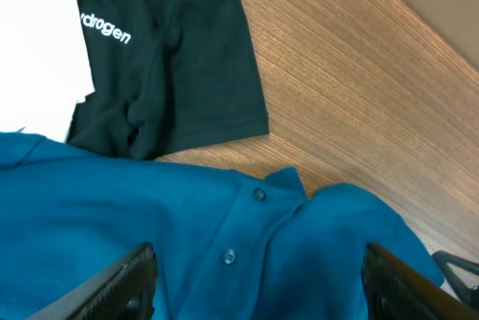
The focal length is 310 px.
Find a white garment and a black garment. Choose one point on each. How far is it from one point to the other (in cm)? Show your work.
White garment: at (22, 78), depth: about 24.7 cm
Black garment: at (177, 99), depth: about 29.7 cm
Gap in the image plane: about 11.0 cm
Depth gap = 29.7 - 24.7 = 5.0 cm
Distance = sqrt(gap in the image plane^2 + depth gap^2) = sqrt(11.0^2 + 5.0^2) = 12.1 cm
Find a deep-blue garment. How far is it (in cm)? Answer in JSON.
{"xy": [59, 207], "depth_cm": 23.0}
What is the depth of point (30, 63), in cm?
24.9
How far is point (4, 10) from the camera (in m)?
0.24
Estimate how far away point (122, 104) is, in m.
0.27
